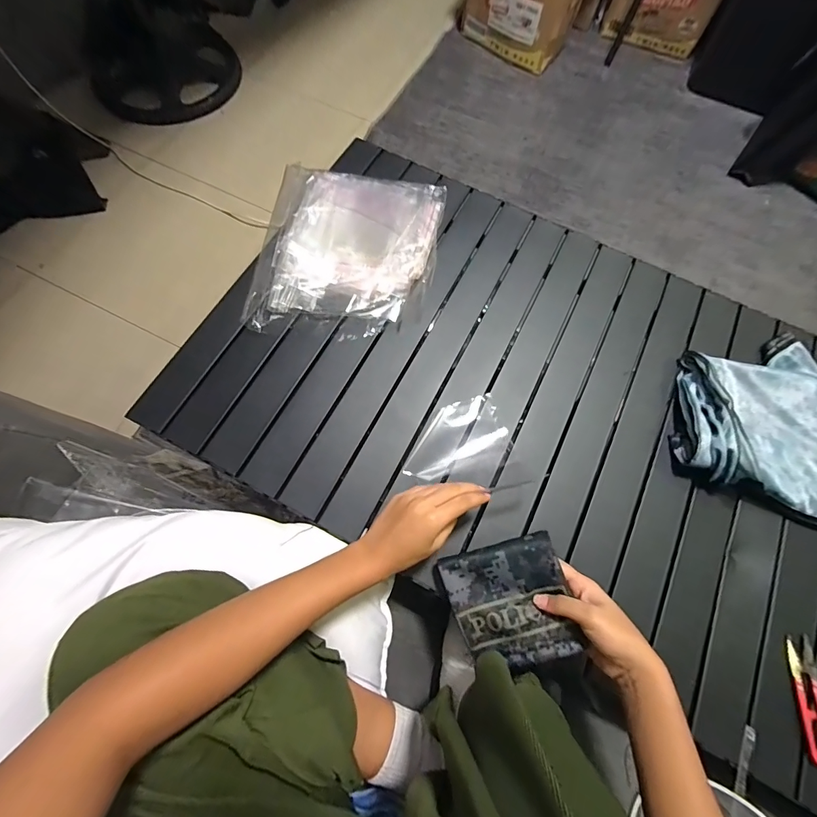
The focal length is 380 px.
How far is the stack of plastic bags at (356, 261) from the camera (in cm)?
57.7
